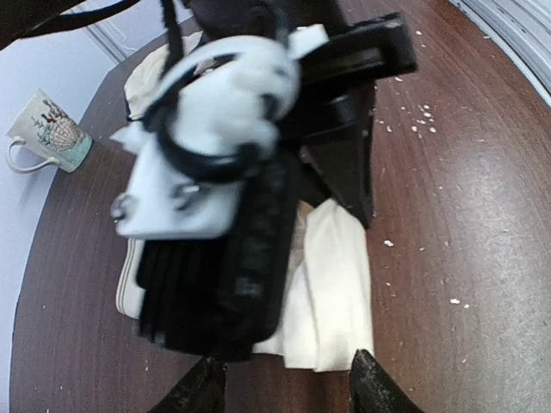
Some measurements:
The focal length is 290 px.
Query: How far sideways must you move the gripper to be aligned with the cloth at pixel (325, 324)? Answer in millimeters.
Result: 16 millimeters right, more or less.
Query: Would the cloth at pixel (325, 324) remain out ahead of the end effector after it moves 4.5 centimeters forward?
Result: no
